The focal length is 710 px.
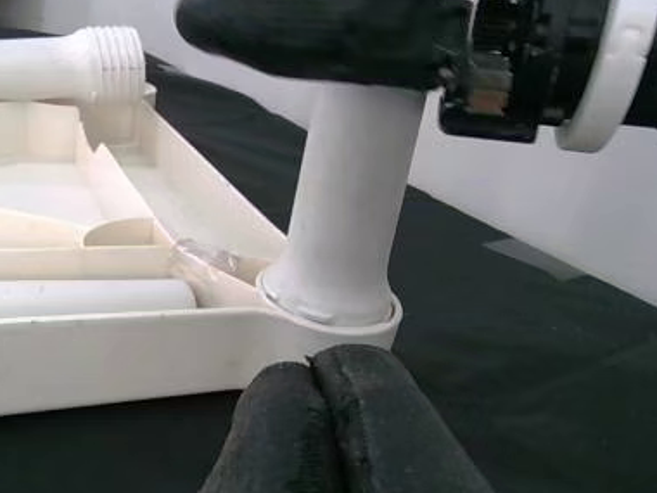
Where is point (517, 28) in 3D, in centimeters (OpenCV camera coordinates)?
(4.7, -5.4, 18.3)

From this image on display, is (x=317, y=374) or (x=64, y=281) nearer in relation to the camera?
(x=317, y=374)

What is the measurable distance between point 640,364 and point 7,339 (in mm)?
321

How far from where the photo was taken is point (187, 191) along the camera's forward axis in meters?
0.40

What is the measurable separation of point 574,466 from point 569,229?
0.797ft

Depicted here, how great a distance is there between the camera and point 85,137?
15.66 inches

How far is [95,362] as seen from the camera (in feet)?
0.71

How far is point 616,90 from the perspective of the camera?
18.2 centimetres

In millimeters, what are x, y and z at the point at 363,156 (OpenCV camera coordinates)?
(10, -28, 223)

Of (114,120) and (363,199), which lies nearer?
(363,199)

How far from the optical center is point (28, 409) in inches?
8.41

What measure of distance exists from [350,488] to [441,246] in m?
0.41

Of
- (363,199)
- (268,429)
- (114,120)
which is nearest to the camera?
(268,429)

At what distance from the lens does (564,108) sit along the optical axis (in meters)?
0.19

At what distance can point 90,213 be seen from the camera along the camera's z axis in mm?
349

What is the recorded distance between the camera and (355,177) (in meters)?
0.23

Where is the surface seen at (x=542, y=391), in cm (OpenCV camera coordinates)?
(9.9, 6.9, 32.7)

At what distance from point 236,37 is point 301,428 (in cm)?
13.7

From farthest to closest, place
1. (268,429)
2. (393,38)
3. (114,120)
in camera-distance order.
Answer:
(114,120) → (393,38) → (268,429)

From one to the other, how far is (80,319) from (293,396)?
0.15 m

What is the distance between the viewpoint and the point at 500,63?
0.611 ft

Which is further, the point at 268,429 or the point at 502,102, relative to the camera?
the point at 502,102

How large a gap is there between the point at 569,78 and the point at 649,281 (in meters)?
0.31
